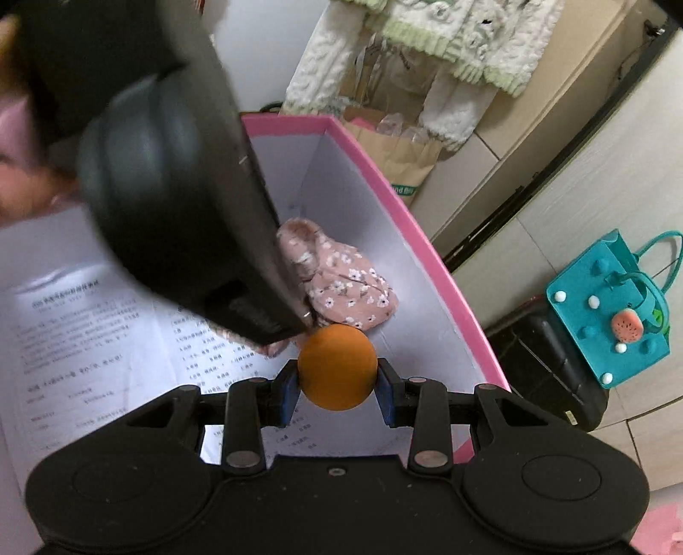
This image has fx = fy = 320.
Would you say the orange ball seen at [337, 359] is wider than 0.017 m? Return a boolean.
true
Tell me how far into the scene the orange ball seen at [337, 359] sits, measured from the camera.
0.126 m
